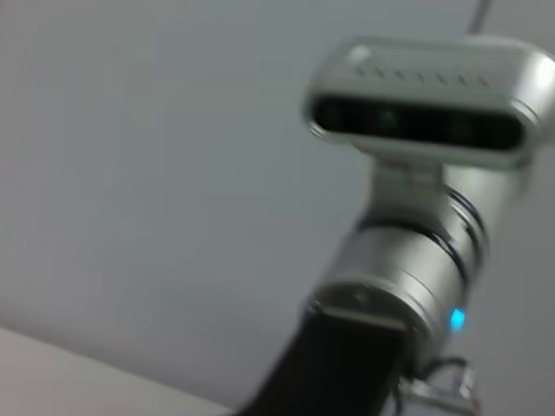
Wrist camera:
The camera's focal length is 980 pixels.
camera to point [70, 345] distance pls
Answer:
0.857 metres
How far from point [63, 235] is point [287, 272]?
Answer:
0.193 metres
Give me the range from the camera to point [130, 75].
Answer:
0.809 metres
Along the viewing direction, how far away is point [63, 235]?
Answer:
0.840 metres
